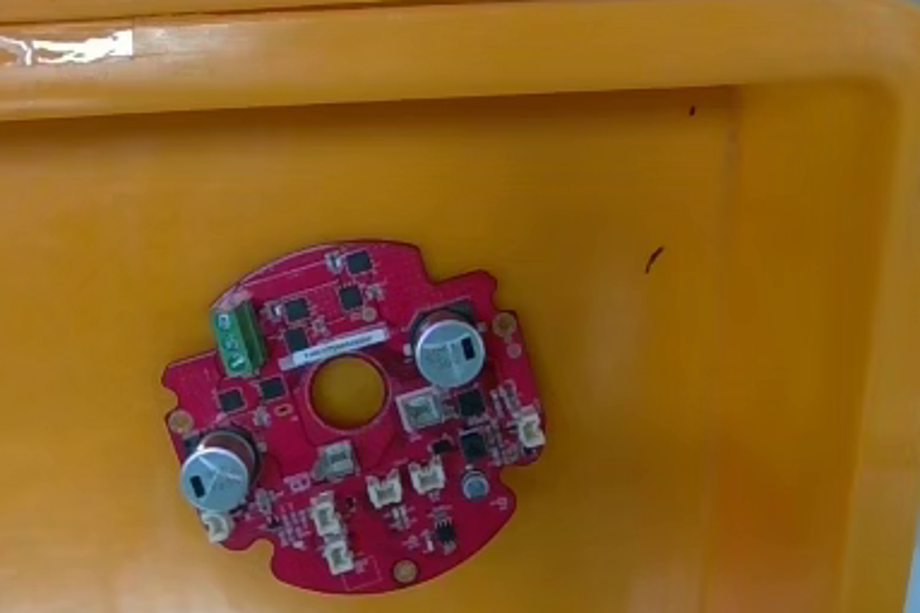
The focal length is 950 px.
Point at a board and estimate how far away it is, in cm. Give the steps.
Pixel: (351, 414)
Edge pixels: (181, 461), (533, 373)
Apparent size = √((533 - 181)² + (461 - 373)²) = 363 px
Physical size ≈ 8.8 cm
Distance = focal length × physical size / apparent size = 950 × 8.8 / 363 = 23.0 cm
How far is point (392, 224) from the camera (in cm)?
23.1
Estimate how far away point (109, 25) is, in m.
0.151
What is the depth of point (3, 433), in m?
0.239
